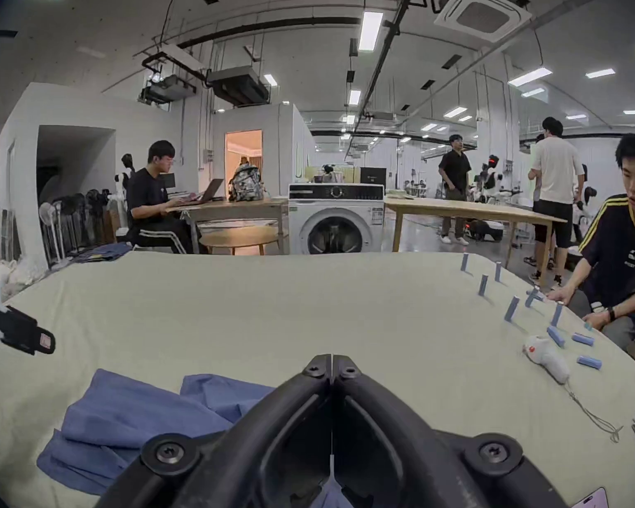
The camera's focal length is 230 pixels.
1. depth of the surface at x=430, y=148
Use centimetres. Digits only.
702.6
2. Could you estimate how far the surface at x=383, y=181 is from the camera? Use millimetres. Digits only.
7520
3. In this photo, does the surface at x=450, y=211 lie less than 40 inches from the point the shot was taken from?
No.
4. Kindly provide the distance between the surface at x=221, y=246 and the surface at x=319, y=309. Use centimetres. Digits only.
128.0
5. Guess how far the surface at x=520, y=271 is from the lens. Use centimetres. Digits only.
206.3
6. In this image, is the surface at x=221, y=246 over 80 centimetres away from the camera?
Yes.
